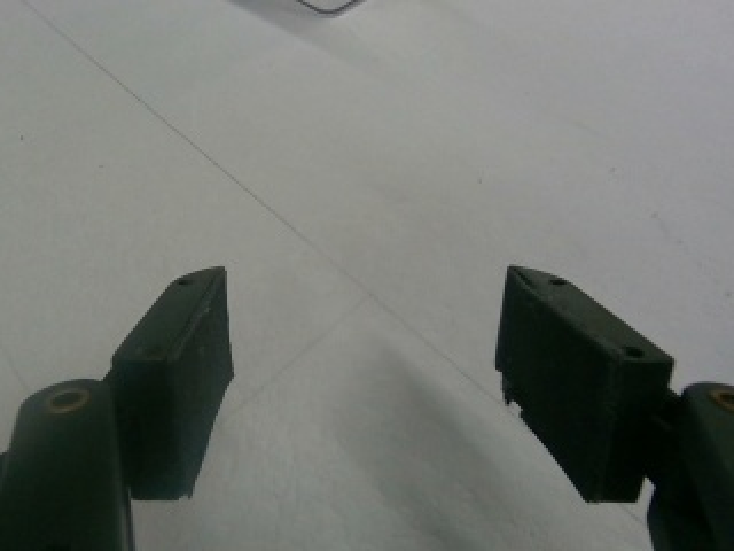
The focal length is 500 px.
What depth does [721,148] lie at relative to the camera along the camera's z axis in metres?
0.192

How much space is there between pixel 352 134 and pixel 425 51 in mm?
63

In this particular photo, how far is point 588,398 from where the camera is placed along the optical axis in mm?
77

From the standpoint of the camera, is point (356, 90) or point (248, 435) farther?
point (356, 90)

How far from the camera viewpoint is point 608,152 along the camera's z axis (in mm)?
191

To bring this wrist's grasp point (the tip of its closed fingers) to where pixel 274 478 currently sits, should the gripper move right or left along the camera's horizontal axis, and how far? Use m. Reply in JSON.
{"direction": "left", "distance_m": 0.022}

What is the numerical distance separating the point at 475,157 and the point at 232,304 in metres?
0.104

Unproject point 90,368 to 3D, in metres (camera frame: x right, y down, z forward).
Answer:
(-0.081, 0.027, 0.139)

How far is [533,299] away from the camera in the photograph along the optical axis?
0.091 m

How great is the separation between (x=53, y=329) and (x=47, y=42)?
0.168m

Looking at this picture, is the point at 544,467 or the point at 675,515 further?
the point at 544,467

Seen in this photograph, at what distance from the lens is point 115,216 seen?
0.558 ft

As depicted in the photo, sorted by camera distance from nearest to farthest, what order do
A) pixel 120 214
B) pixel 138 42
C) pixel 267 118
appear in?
pixel 120 214
pixel 267 118
pixel 138 42

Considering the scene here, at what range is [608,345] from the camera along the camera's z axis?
0.242 ft

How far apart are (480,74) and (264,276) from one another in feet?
0.430

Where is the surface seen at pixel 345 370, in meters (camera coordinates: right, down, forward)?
(-0.006, 0.027, 0.141)

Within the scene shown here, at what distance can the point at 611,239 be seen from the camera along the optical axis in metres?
0.169

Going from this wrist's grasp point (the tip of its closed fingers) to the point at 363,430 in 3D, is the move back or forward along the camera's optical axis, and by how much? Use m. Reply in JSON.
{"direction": "forward", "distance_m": 0.019}

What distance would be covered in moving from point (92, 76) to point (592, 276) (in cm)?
22.1

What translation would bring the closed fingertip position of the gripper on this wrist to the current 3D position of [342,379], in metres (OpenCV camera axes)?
(-0.005, 0.023, 0.027)

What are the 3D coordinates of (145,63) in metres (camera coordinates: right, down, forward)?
(-0.102, -0.098, 0.220)

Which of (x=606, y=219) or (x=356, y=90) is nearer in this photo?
(x=606, y=219)

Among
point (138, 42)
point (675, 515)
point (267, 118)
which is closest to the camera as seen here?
point (675, 515)

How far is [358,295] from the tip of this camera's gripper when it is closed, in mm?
42

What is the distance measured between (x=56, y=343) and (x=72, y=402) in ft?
0.318

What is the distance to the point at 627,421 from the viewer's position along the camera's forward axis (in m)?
0.073

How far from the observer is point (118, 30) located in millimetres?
235
